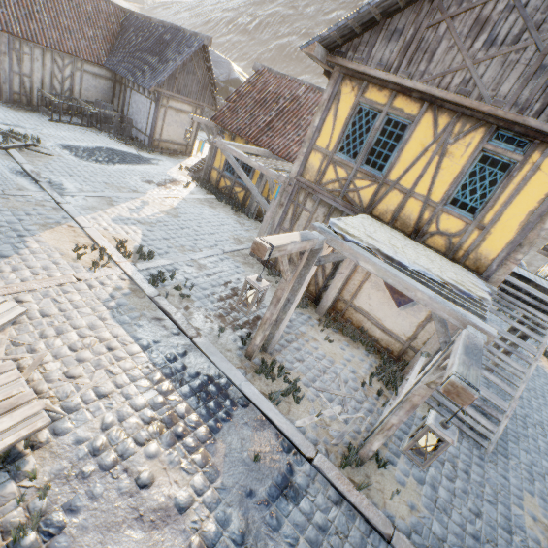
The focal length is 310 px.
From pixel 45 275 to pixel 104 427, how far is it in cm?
368

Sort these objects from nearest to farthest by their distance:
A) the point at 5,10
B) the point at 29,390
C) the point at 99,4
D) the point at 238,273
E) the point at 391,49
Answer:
the point at 29,390 < the point at 391,49 < the point at 238,273 < the point at 5,10 < the point at 99,4

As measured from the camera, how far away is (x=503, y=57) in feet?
19.9

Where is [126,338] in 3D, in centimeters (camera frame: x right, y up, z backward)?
(-278, -120, -570)

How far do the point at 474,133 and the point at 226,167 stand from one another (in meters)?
10.3

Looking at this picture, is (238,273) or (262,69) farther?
(262,69)

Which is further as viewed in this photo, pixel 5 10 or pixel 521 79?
pixel 5 10

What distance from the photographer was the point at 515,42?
19.5ft

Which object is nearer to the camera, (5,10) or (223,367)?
(223,367)

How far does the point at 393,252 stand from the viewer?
5.78m

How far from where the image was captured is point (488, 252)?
6961mm

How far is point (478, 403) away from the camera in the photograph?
24.8ft

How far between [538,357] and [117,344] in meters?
9.82

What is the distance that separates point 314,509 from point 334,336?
4.49m

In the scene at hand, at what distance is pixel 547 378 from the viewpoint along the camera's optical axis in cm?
1171

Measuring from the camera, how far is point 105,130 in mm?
16474

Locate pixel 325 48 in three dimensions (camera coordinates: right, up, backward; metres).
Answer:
(1.23, 5.49, -7.59)

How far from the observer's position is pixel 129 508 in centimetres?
364

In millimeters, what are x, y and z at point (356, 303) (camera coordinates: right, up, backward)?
(2306, -821, -8887)

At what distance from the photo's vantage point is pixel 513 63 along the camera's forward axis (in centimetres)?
600

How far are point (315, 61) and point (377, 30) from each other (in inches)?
63.1

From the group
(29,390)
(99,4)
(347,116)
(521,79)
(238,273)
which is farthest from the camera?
(99,4)

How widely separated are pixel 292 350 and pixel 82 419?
4.38 meters
